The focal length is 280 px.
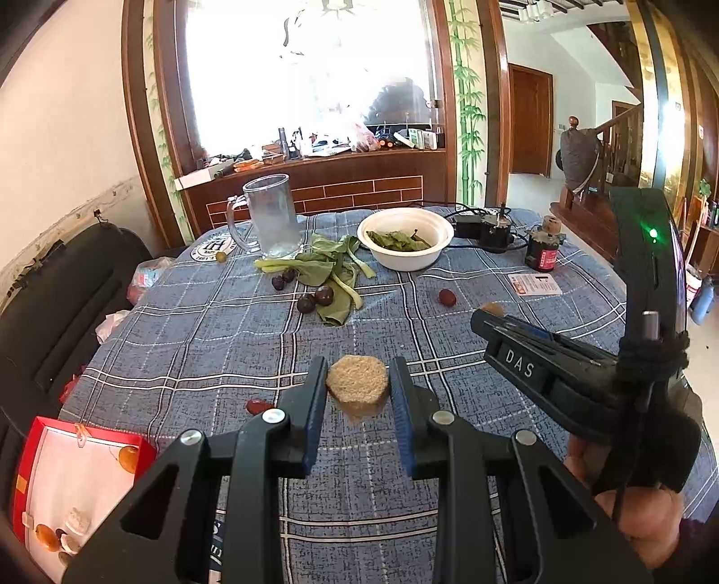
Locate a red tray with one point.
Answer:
(68, 485)

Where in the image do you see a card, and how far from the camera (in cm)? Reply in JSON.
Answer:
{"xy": [537, 284], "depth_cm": 35.7}

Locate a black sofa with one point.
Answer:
(50, 306)

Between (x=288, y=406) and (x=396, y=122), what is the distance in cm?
124.0

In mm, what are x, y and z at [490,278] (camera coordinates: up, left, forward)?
(26, -199, 379)

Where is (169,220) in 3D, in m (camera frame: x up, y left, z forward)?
(0.423, 1.041, 1.244)

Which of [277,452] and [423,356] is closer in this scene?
[277,452]

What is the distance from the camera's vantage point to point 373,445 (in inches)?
8.26

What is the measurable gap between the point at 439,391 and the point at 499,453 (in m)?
0.193

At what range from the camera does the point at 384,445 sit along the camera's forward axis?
20.9 cm

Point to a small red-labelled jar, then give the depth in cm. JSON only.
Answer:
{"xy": [544, 249], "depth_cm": 36.6}

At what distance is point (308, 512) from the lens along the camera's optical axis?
16.4 cm

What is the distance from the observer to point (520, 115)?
323.6 cm

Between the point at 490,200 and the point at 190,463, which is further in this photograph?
the point at 490,200

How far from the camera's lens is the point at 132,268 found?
932mm

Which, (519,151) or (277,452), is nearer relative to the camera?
(277,452)

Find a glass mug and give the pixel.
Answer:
[270, 220]

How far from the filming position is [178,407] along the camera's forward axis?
0.802 feet

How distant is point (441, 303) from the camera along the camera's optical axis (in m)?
0.350

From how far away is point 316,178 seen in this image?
3.284 ft

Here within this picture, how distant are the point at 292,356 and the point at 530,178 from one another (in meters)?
4.927

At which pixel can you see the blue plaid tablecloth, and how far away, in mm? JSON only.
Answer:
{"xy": [450, 360], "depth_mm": 276}

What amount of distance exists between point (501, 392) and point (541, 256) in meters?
0.265
